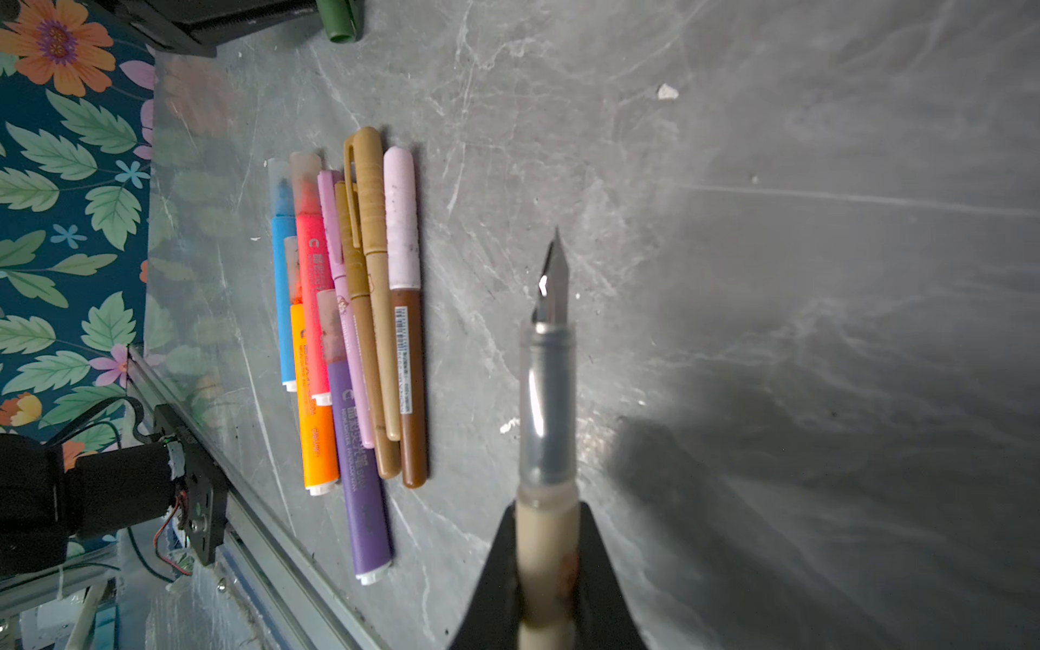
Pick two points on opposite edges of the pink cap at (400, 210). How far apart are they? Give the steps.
Actual span ~ 5.8 cm
Endpoints: (397, 146), (405, 288)
Span in the image = sqrt((405 - 397)**2 + (288 - 146)**2) = 142 px
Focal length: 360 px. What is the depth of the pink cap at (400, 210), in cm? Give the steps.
Depth = focal length * actual span / span in the image = 360 * 5.8 / 142 = 14.7 cm
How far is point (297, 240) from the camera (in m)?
0.204
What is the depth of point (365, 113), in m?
0.191
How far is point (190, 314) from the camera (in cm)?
36.5
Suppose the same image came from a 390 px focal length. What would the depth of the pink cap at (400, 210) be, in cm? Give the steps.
Depth = focal length * actual span / span in the image = 390 * 5.8 / 142 = 15.9 cm
